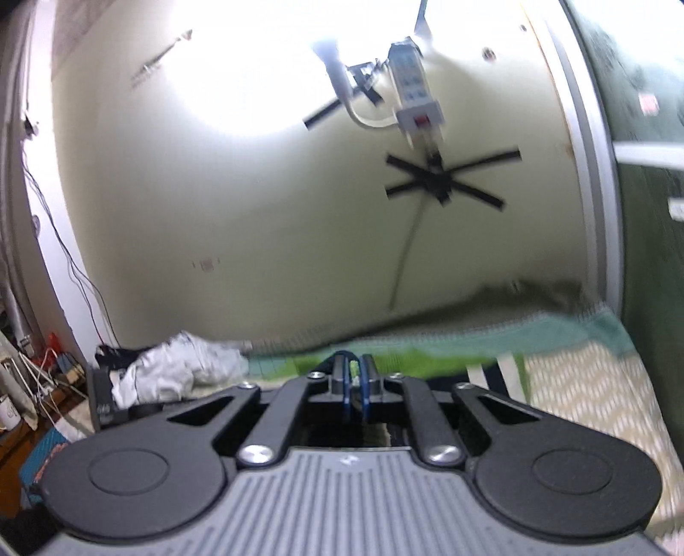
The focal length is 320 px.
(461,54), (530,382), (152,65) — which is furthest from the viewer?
(152,65)

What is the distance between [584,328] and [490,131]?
12.98 inches

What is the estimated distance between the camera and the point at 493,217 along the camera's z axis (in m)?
0.47

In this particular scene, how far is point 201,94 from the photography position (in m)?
0.51

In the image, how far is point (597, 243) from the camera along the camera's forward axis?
40.3cm

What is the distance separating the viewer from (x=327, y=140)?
49.0 centimetres

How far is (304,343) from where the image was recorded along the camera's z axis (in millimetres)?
597

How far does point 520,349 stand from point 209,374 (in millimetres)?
528

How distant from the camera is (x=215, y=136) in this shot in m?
0.53

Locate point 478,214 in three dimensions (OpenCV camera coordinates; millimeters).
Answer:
(201, -117, 478)

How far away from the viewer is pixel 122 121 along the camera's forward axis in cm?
56.6

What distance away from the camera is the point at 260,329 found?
66.0cm

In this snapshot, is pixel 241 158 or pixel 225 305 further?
pixel 225 305

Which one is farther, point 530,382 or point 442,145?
point 442,145

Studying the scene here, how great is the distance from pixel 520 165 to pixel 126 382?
777mm

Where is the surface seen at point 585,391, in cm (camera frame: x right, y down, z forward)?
(25.8, 11.6, 27.0)

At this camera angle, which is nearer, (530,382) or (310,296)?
(530,382)

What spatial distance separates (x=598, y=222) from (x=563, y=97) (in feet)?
0.68

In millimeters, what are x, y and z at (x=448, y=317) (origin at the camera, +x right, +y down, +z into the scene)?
(156, 50, 510)

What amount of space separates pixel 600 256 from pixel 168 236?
2.858 feet

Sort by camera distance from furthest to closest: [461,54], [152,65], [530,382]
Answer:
[152,65] > [461,54] > [530,382]

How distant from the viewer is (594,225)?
401 mm

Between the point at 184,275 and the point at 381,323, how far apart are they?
0.47m
